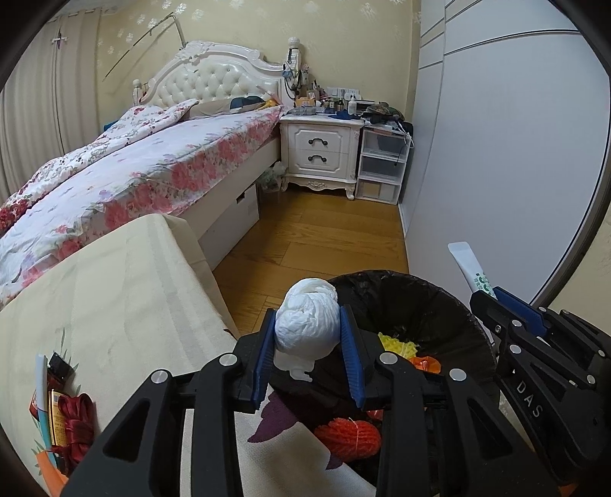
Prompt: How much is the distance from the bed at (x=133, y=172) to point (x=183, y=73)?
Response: 70.0 inches

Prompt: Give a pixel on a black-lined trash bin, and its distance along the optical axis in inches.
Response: (x=440, y=294), 10.4 inches

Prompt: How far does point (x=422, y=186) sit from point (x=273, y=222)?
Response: 33.4 inches

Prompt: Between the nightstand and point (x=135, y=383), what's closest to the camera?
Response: point (x=135, y=383)

